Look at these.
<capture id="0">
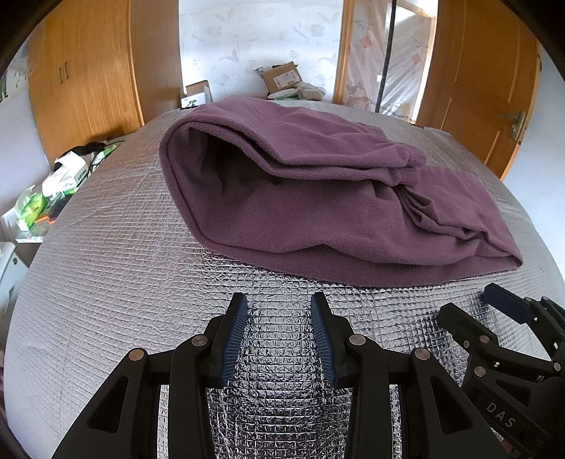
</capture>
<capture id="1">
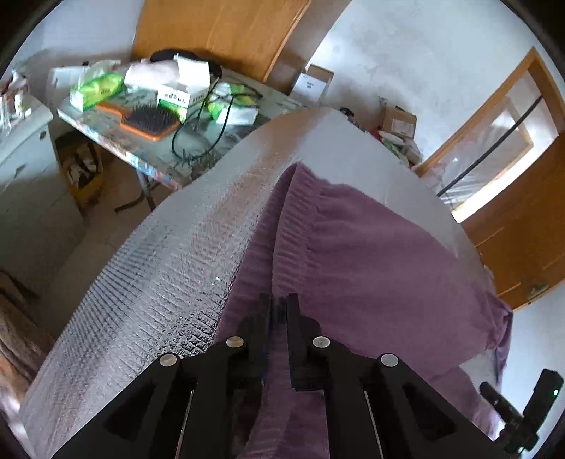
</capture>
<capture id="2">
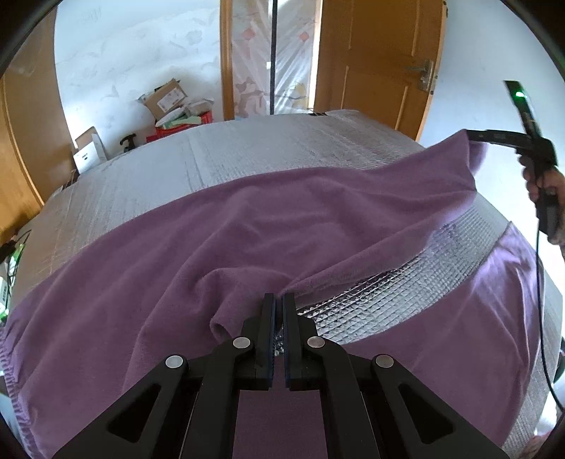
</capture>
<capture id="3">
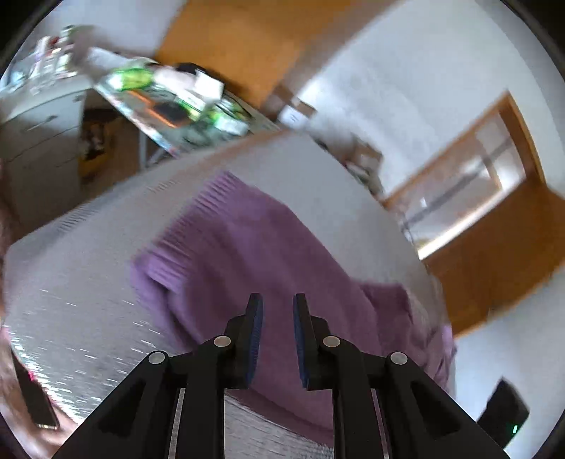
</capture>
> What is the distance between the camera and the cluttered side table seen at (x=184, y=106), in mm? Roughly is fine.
Approx. 483 millimeters
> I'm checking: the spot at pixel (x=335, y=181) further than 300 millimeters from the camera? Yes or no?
Yes
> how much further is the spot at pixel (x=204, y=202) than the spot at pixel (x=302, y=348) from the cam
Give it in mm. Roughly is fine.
Approx. 100 millimeters
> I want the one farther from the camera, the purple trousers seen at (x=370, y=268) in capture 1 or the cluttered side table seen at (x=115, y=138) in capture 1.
The cluttered side table
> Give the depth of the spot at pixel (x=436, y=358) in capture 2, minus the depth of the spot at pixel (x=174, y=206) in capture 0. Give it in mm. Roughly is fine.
-59 millimeters
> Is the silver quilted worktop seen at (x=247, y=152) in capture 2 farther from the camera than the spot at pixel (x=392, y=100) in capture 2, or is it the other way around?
The spot at pixel (x=392, y=100) in capture 2
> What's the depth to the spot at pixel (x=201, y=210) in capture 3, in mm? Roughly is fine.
Approx. 169 millimeters
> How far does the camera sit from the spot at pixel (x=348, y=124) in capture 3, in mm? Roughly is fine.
Approx. 1271 millimeters
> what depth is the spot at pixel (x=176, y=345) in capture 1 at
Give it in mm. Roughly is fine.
Approx. 106 millimeters
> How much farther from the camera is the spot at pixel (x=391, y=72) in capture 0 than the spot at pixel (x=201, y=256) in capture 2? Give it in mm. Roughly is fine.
947 millimeters
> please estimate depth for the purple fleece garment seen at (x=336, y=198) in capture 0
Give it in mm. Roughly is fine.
Approx. 137 millimeters
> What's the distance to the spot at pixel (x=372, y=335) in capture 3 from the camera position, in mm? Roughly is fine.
Approx. 232 millimeters
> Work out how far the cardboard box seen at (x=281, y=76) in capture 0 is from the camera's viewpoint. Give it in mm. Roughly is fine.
Approx. 917 millimeters
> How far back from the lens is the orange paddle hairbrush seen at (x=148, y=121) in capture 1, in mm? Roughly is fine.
Approx. 324 millimeters
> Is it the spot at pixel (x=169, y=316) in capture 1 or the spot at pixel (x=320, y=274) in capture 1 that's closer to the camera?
The spot at pixel (x=169, y=316) in capture 1
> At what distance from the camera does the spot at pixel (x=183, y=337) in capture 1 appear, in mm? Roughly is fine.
Approx. 110 millimeters
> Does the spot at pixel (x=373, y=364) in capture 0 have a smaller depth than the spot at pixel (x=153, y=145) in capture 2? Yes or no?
Yes
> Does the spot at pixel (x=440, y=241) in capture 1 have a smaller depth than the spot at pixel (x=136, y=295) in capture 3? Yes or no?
No
